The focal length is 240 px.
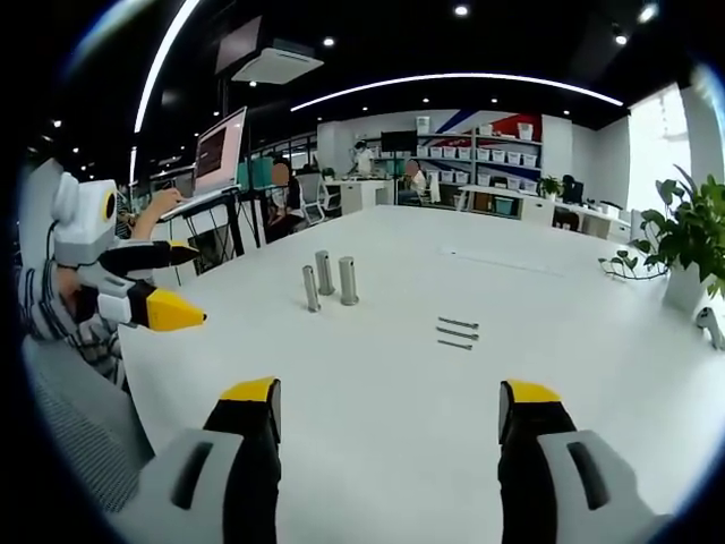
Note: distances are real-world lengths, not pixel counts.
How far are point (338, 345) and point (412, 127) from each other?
5853 millimetres

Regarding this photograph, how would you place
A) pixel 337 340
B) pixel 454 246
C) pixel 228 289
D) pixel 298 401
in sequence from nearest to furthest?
pixel 298 401 → pixel 337 340 → pixel 228 289 → pixel 454 246

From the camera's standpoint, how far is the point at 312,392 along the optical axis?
0.631ft

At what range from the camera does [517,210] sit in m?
3.745

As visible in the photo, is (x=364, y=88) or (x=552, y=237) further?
(x=364, y=88)

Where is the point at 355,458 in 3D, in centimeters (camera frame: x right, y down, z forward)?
(-1.6, 13.1, 13.5)

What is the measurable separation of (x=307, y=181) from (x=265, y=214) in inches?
29.56

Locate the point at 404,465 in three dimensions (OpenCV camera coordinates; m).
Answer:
(0.020, 0.133, 0.129)

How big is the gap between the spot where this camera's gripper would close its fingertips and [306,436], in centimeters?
8.9

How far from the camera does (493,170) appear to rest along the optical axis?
4.220m

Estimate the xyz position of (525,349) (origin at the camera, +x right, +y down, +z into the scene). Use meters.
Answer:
(0.170, 0.083, 0.228)

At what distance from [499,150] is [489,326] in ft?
17.201

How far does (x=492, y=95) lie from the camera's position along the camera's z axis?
368.1cm

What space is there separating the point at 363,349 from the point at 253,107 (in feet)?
6.787

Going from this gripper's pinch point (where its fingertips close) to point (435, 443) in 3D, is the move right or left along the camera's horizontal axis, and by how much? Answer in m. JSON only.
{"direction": "right", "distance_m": 0.040}

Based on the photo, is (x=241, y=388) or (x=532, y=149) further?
(x=532, y=149)

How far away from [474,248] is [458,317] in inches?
12.25

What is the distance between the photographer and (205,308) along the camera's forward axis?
0.313 meters

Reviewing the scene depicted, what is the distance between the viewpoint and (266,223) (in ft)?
6.782

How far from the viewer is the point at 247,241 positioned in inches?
74.20

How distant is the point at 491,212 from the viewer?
4.132 meters

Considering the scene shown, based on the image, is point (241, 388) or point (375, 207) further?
point (375, 207)

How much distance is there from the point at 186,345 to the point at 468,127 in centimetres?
585.2

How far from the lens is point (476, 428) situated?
15.1cm

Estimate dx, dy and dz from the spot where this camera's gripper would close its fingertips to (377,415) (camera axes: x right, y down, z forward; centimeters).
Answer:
(-0.4, 5.1, 4.6)

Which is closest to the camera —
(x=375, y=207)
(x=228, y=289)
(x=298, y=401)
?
(x=298, y=401)

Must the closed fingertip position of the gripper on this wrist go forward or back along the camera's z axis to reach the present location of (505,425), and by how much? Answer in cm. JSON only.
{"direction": "back", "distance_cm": 2.3}
